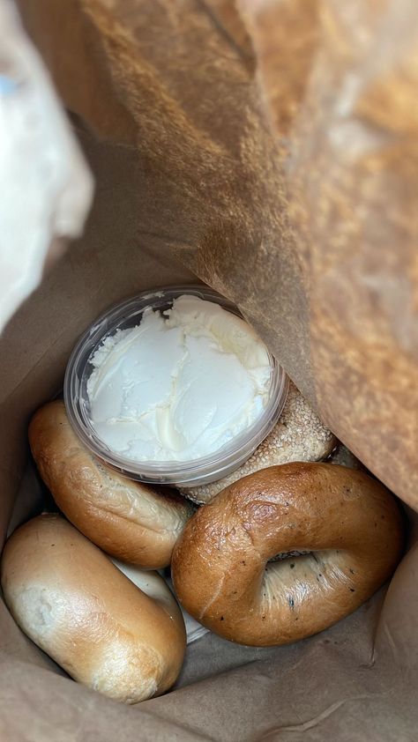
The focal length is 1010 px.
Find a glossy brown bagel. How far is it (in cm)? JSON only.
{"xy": [287, 526], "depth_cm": 46.9}
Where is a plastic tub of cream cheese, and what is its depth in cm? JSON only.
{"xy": [173, 388], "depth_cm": 52.2}
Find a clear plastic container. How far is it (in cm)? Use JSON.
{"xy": [155, 467], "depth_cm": 50.7}
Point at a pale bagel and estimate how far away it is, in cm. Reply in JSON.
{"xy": [105, 496], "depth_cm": 49.3}
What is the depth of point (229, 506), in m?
0.48
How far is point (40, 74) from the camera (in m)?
0.33
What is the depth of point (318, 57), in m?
0.31
